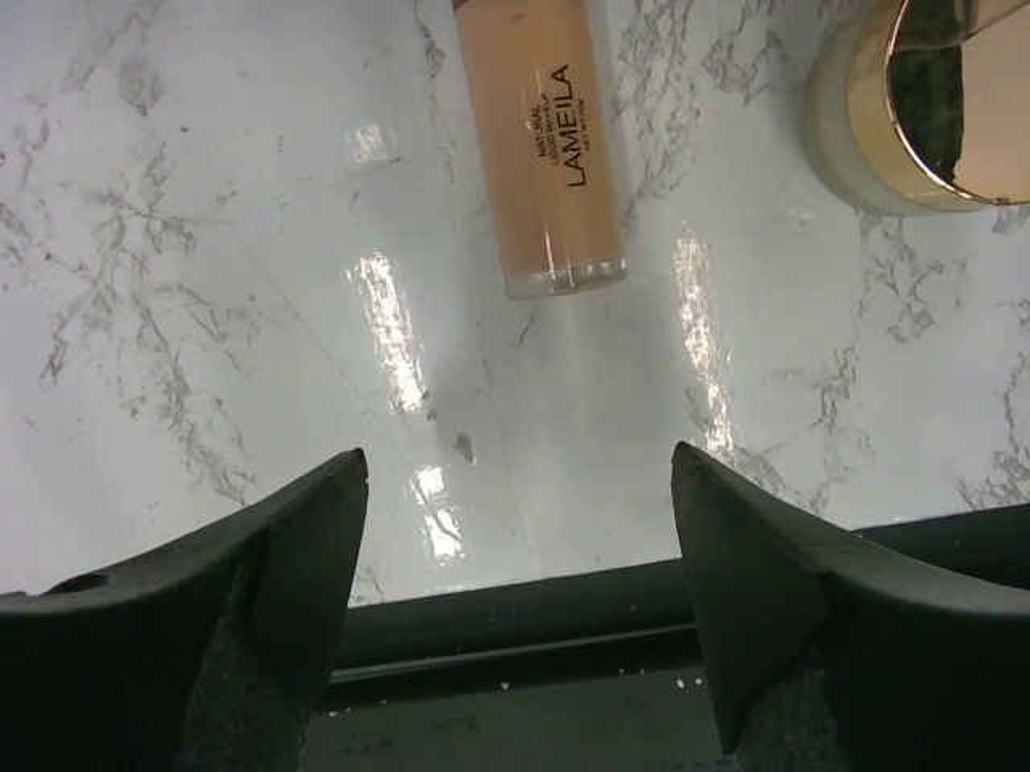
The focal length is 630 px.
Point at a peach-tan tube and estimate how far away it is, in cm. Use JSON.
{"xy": [527, 49], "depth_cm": 14.0}
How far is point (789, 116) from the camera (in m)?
0.17
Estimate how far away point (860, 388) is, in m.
0.18
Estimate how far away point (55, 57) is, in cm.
17.5
